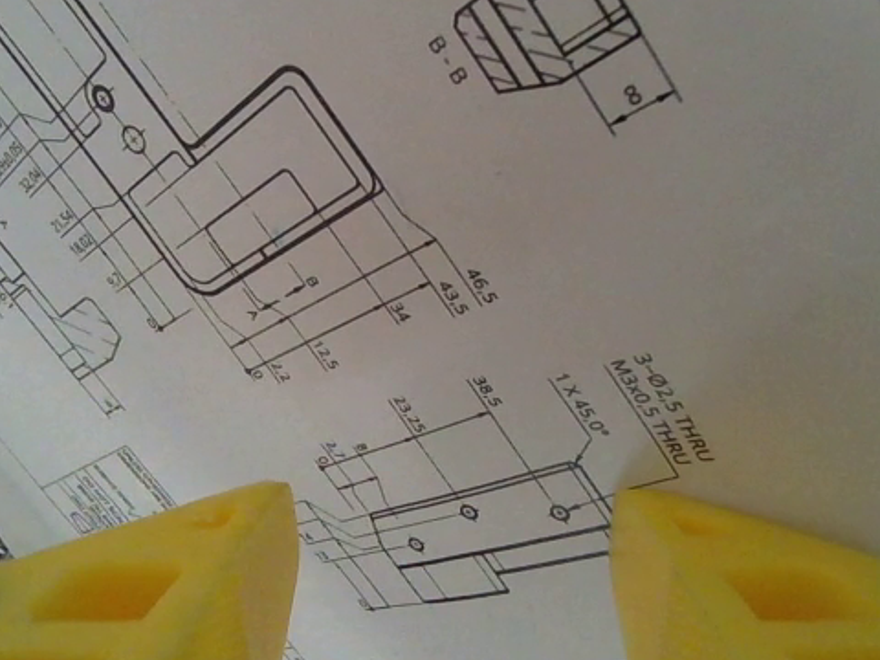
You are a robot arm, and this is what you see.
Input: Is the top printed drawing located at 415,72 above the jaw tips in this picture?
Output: Yes.
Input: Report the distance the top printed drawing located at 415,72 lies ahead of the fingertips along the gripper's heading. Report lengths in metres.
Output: 0.008 metres ahead.
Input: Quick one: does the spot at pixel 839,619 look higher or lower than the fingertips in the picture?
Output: In the picture, the spot at pixel 839,619 appears lower than the fingertips.
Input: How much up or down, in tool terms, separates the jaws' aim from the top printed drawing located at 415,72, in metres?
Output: 0.056 metres up in the wrist view.
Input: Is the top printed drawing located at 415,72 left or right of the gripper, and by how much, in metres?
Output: Best guess: 0.004 metres to the left.
